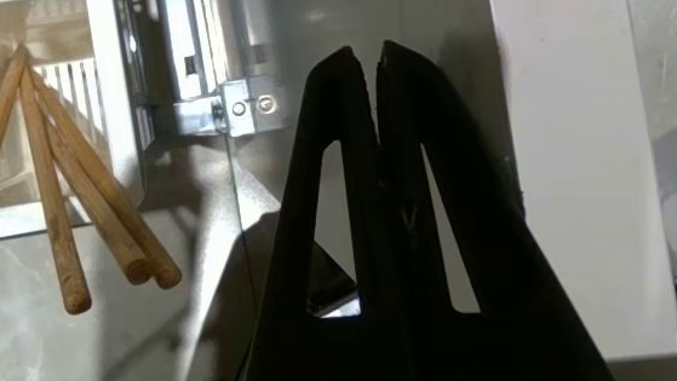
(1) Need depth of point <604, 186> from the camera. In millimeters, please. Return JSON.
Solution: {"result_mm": 104}
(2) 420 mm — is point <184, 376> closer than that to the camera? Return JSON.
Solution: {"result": false}
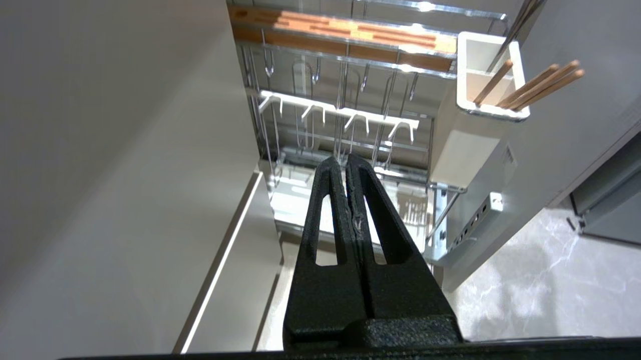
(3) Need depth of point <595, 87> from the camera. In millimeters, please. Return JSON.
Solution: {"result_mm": 345}
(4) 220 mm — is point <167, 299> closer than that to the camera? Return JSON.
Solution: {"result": false}
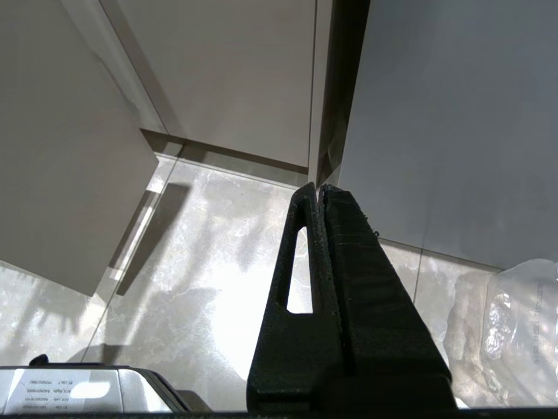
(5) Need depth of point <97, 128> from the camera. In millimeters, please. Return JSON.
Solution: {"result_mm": 601}
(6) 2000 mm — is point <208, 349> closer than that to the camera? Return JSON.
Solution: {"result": true}
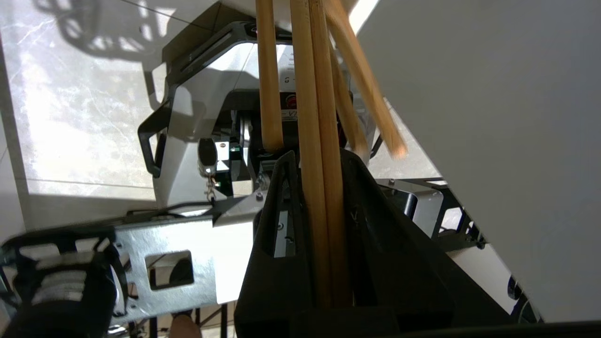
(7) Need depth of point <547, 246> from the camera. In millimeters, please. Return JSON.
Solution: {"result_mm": 129}
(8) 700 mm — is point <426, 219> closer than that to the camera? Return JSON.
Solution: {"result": true}
